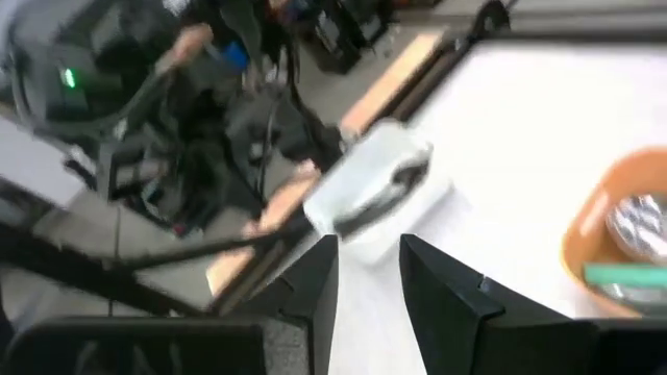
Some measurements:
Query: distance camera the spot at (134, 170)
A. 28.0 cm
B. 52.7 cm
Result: A
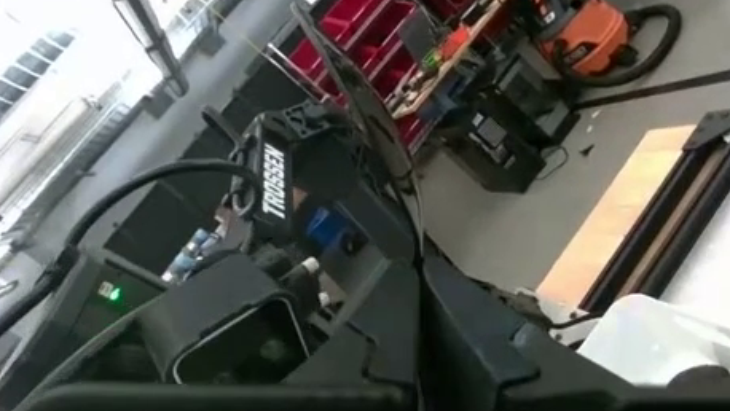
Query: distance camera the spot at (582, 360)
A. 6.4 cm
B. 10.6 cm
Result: A
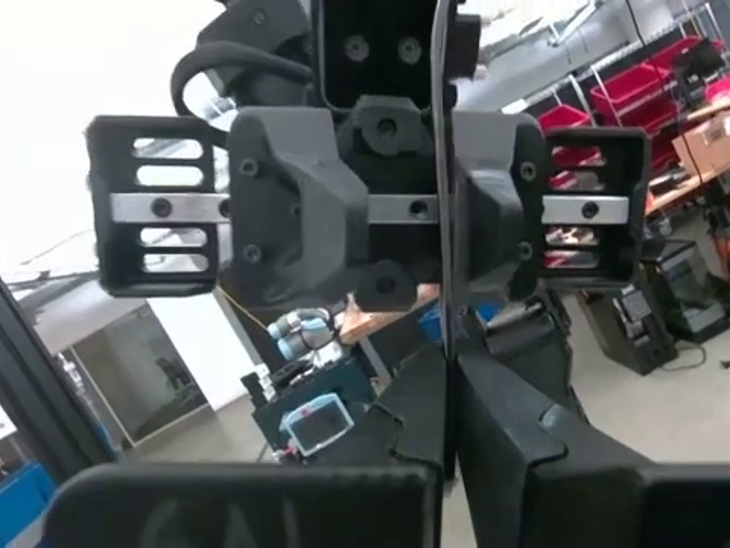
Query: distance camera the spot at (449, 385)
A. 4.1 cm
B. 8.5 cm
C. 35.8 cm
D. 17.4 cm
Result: B
